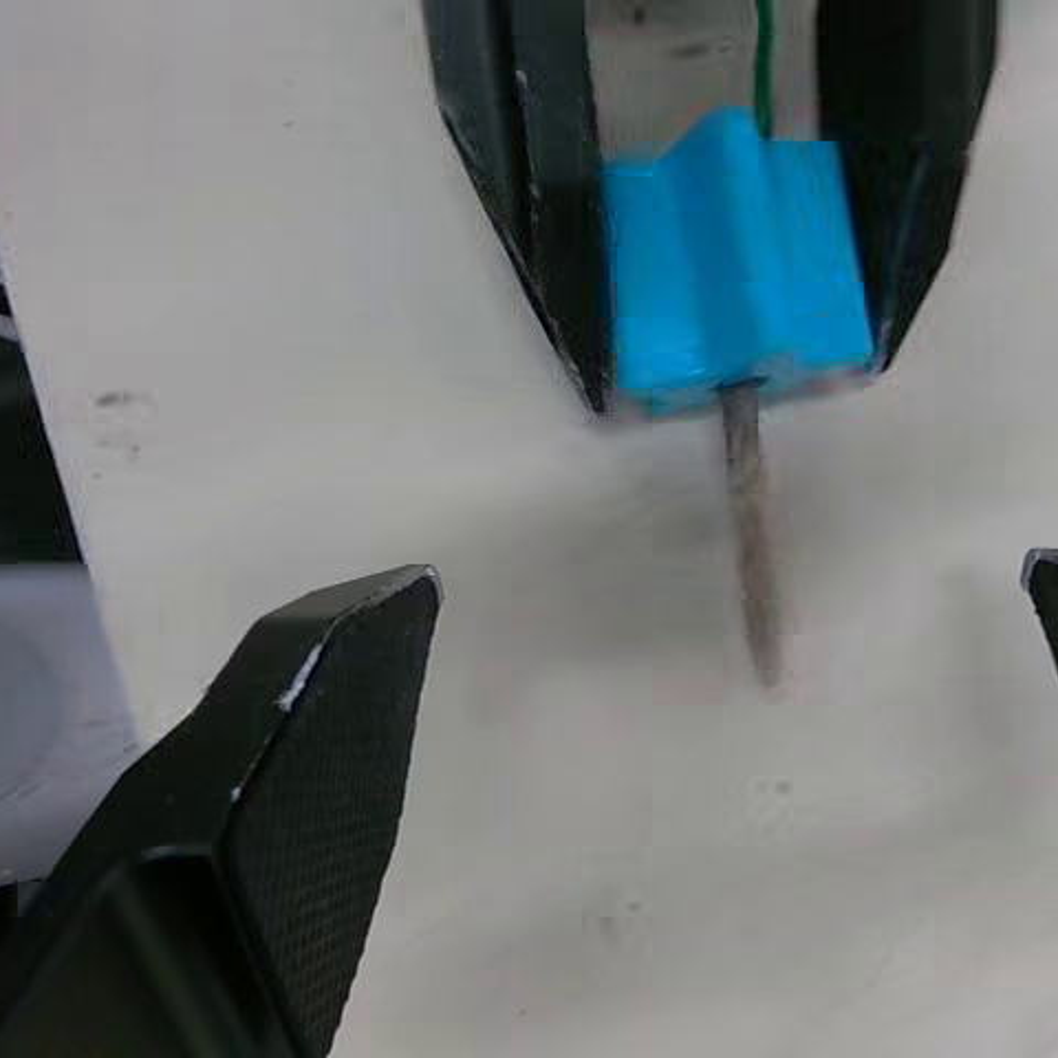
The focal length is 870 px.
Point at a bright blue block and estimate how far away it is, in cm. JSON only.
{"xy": [732, 254], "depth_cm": 10.2}
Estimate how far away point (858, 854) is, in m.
0.12
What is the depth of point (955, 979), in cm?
12.0
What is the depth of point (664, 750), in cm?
12.2
